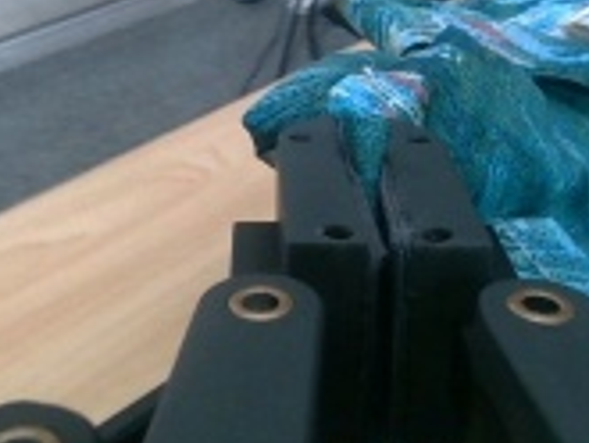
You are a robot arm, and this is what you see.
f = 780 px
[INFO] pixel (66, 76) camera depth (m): 1.62
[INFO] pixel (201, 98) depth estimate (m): 1.56
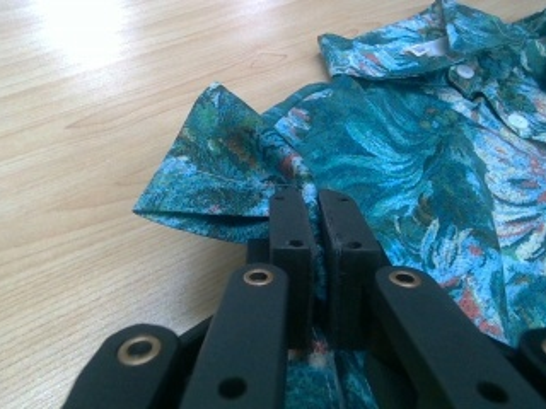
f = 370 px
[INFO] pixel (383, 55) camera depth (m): 0.25
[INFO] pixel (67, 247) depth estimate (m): 0.17
